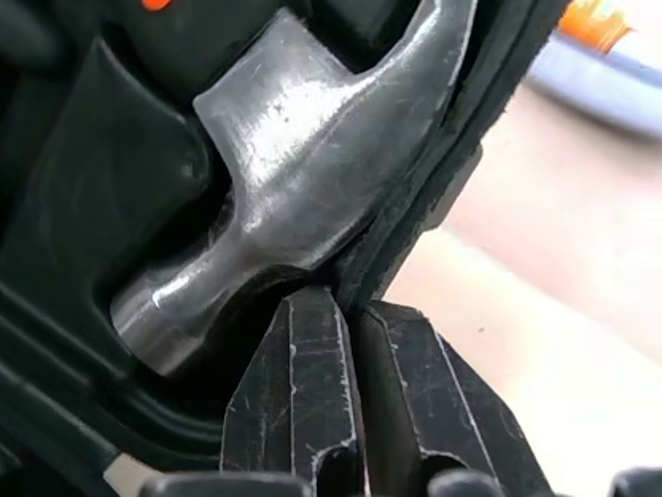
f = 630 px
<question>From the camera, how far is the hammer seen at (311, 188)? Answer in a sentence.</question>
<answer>The hammer seen at (311, 188) appears at a camera distance of 107 millimetres.</answer>
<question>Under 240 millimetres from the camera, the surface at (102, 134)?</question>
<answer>Yep</answer>
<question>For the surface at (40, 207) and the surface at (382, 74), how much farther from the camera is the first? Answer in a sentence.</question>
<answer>From the viewpoint, the surface at (40, 207) is farther than the surface at (382, 74) by approximately 25 millimetres.</answer>
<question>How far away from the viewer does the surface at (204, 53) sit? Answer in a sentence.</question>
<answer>In this image, the depth of the surface at (204, 53) is roughly 110 millimetres.</answer>
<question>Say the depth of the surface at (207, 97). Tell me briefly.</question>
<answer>The camera depth at the surface at (207, 97) is 110 millimetres.</answer>
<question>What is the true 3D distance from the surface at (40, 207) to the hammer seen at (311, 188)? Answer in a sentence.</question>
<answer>The distance of the surface at (40, 207) from the hammer seen at (311, 188) is about 60 millimetres.</answer>
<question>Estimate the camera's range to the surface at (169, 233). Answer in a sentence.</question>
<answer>Seen from the camera, the surface at (169, 233) lies at a depth of 121 millimetres.</answer>
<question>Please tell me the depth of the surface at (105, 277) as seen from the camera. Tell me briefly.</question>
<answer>The surface at (105, 277) sits 126 millimetres from the camera.</answer>
